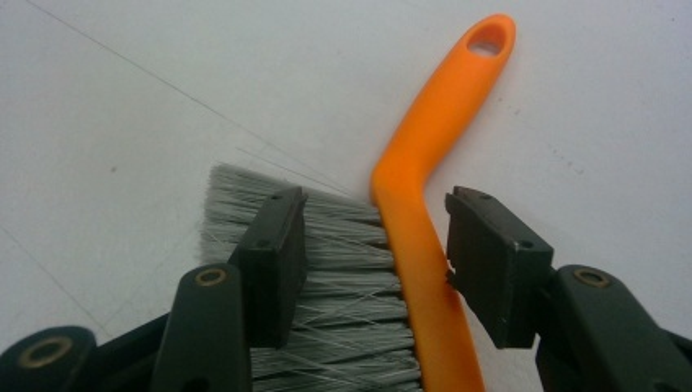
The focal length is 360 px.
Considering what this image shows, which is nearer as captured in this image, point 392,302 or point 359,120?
point 392,302

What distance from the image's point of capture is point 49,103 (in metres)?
0.173

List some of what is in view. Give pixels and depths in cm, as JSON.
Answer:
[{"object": "orange handle", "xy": [444, 123], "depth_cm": 14.1}, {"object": "brush", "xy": [425, 237], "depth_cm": 10.6}]

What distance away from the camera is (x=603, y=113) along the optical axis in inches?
5.87

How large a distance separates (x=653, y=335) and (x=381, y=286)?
2.35 inches

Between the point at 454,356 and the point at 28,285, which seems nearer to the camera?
the point at 454,356

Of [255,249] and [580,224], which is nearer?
[255,249]

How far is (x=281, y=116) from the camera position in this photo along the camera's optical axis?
0.525ft

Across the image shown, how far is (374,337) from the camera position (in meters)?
0.093

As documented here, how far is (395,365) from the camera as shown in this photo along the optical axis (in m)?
0.091

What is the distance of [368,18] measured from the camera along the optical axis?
184 mm

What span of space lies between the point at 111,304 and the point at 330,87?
0.125 meters

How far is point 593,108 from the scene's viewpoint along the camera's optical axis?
151mm

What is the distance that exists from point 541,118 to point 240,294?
14.4 centimetres

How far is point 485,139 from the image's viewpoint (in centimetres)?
14.8

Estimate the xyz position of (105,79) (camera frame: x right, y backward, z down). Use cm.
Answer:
(-12.1, -17.8, -6.0)

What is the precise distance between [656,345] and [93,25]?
10.35 inches

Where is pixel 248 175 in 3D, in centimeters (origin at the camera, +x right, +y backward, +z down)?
(-4.0, -14.7, -0.9)
